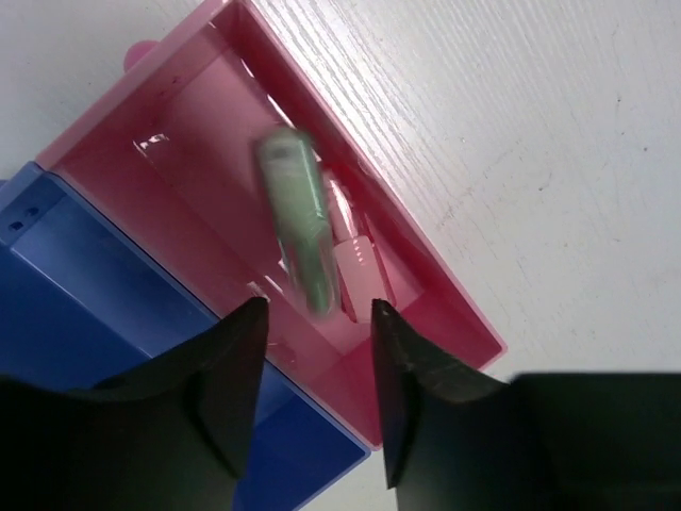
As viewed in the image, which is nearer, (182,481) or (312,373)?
(182,481)

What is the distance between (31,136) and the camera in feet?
0.586

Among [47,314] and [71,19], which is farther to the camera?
[47,314]

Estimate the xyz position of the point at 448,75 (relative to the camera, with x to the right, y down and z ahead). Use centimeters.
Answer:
(5.7, -9.0, 20.2)

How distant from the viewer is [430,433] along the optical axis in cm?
6.1

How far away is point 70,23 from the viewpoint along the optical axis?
0.546 feet

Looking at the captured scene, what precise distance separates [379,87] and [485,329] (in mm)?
121

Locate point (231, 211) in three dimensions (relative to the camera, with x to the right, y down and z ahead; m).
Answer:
(-0.049, -0.024, 0.204)

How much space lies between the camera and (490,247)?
0.796 feet

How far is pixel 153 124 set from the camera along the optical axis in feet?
0.600

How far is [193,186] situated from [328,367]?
4.50 inches

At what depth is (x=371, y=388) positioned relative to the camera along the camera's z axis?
21.0 centimetres

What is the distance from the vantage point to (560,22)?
0.668ft

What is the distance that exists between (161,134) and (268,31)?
3.52 inches

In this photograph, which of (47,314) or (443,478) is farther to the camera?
(47,314)

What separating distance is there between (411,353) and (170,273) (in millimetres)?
87

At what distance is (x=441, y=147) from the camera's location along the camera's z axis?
0.705ft

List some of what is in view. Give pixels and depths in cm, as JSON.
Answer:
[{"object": "teal marker", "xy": [298, 224], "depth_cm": 18.3}, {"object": "pink tray", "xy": [192, 117], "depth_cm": 18.5}]
